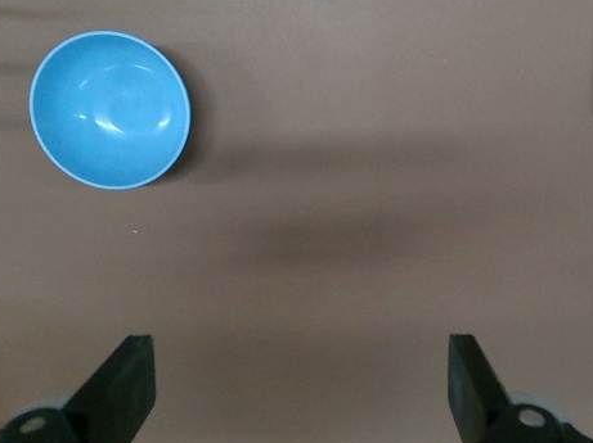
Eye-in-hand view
For a student exercise: find the displacement, in the gripper frame, from the fingertips to the blue bowl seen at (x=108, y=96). Measure in metres. Digits only. Count left and up and forward as positive.
=> 0.198, 0.092, 0.301
